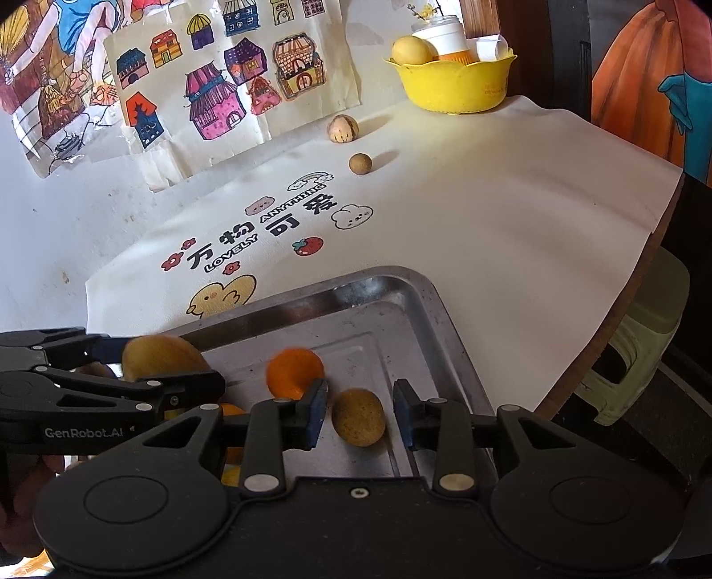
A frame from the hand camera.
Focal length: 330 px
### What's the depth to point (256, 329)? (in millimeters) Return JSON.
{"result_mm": 227}

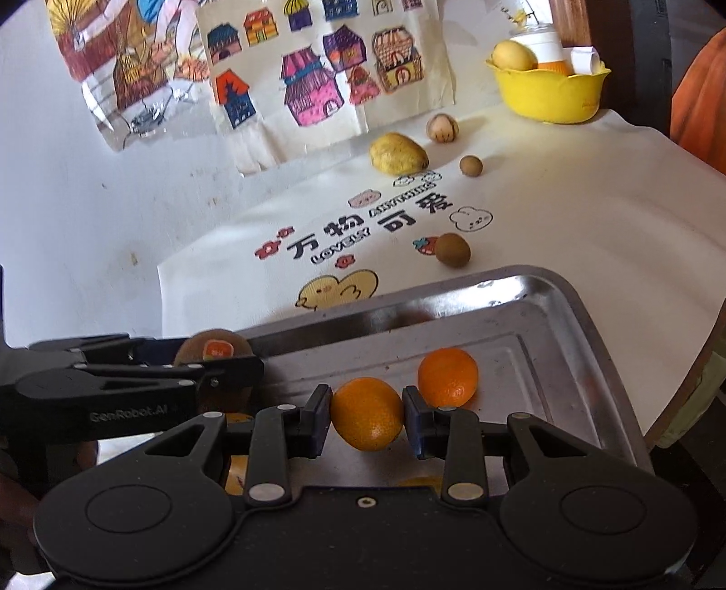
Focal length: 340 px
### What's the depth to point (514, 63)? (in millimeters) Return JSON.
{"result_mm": 345}

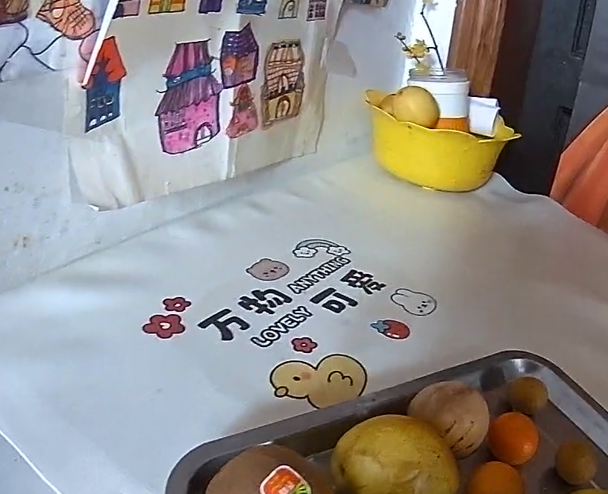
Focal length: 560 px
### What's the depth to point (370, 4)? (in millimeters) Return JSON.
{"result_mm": 719}

